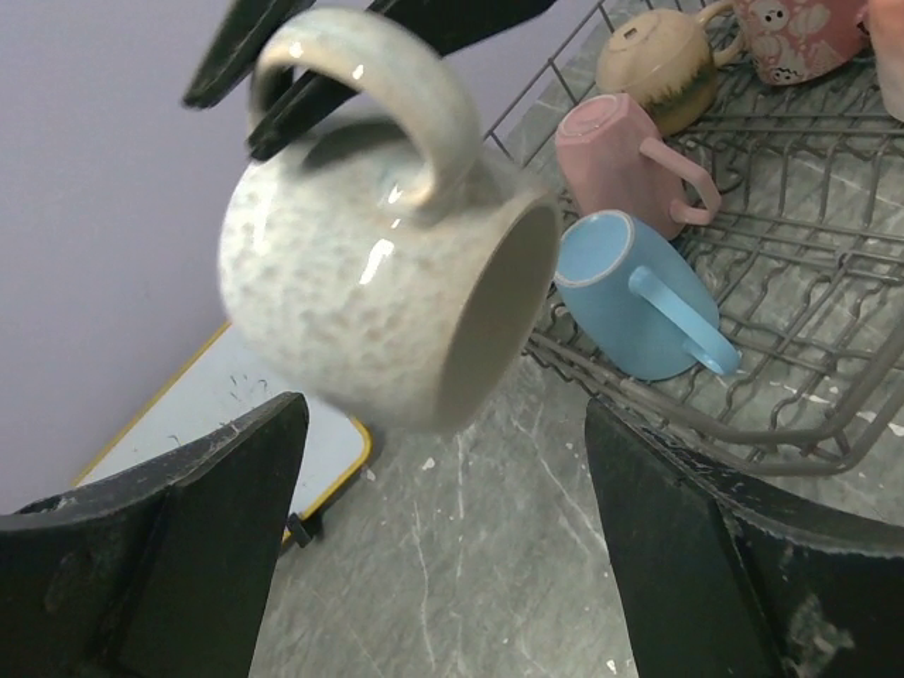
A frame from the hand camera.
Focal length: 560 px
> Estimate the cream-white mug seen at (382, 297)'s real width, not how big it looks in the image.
My estimate is 10.5 centimeters.
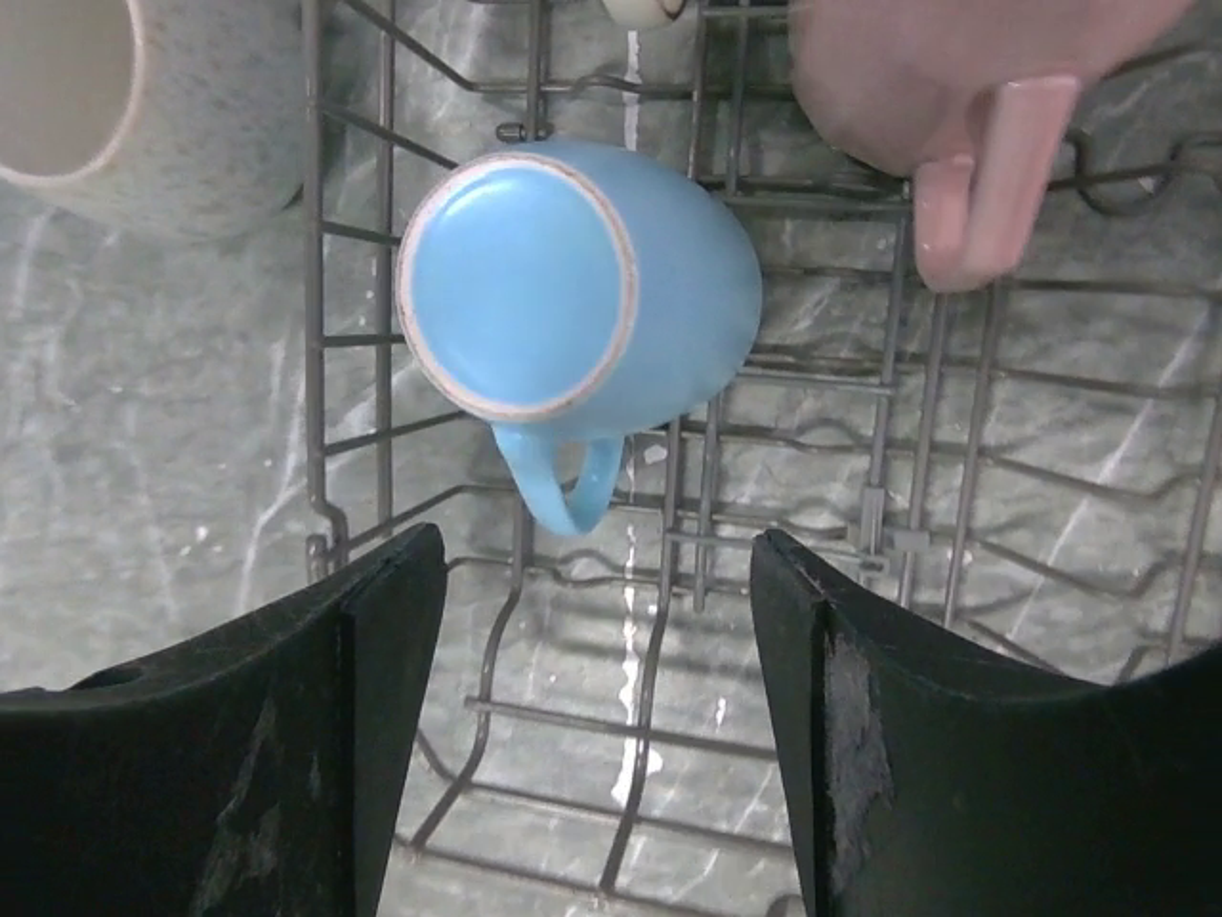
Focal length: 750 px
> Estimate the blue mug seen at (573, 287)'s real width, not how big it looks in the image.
My estimate is 8.1 centimeters.
